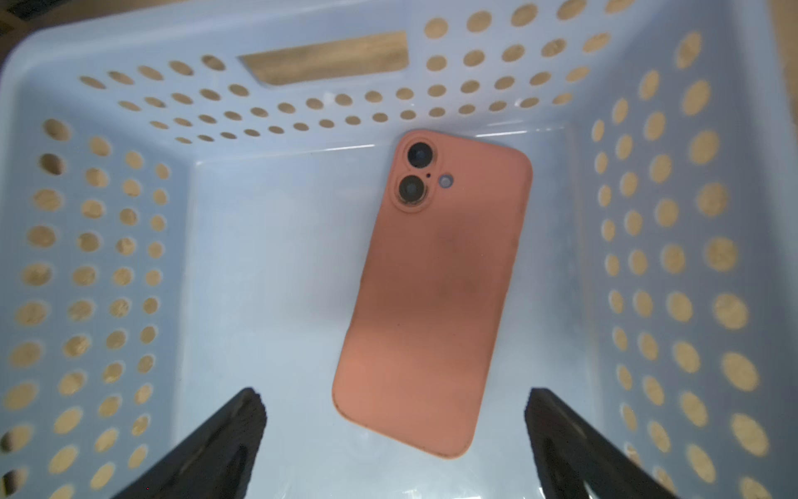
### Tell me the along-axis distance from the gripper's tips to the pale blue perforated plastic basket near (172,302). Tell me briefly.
7.4 cm from the fingertips.

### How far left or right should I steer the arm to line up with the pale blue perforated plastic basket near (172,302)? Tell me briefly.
13.5 cm to the left, approximately.

